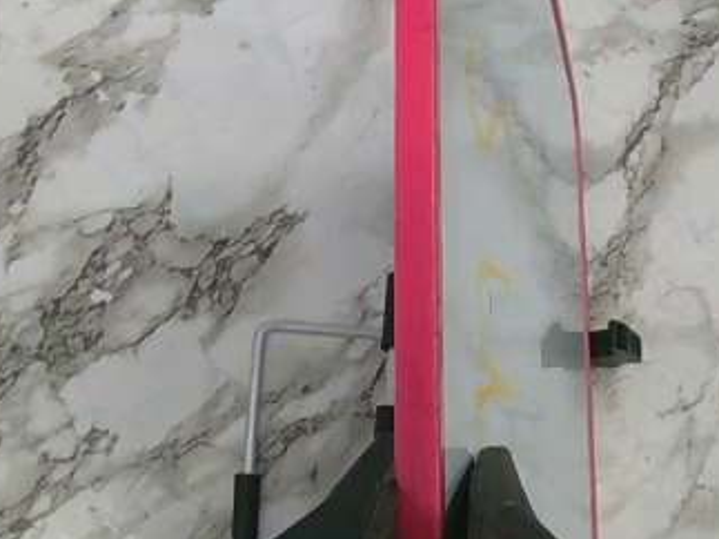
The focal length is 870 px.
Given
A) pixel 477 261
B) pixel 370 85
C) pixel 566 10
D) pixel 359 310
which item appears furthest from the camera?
pixel 566 10

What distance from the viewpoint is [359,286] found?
1.280ft

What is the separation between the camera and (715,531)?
39.3cm

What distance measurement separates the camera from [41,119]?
0.382 meters

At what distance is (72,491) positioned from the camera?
344 millimetres

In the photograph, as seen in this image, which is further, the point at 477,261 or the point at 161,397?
the point at 161,397

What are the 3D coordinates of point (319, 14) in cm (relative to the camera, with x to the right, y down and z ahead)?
(-1.7, -11.7, 42.3)

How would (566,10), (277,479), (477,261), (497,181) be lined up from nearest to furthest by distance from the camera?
1. (477,261)
2. (497,181)
3. (277,479)
4. (566,10)

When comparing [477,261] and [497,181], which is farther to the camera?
[497,181]

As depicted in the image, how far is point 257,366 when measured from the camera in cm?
37.0

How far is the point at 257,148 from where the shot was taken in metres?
0.398

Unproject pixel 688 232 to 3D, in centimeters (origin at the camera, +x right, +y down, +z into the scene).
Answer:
(16.9, -2.0, 43.5)

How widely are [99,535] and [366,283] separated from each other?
0.150m

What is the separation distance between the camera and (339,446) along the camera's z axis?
36.9 centimetres

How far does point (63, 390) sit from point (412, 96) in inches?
10.50

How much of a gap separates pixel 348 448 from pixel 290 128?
14.5cm

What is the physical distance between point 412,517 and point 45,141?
312mm

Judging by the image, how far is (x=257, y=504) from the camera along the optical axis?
353mm

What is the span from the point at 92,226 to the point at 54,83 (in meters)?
0.063

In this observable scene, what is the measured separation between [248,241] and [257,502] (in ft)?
0.362

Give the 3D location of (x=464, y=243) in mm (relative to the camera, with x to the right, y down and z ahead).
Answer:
(17, -4, 139)

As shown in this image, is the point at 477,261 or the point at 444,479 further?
the point at 477,261

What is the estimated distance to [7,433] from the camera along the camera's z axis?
13.59 inches
